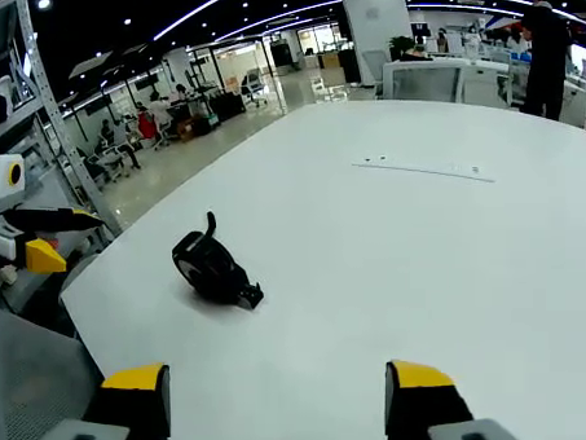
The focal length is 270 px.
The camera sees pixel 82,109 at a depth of 4.3 m.
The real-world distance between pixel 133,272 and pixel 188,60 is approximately 6.4 m.
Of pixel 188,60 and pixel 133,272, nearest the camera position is pixel 133,272.
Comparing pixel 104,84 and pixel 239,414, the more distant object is pixel 104,84.
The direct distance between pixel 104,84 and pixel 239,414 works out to 7.0 m.
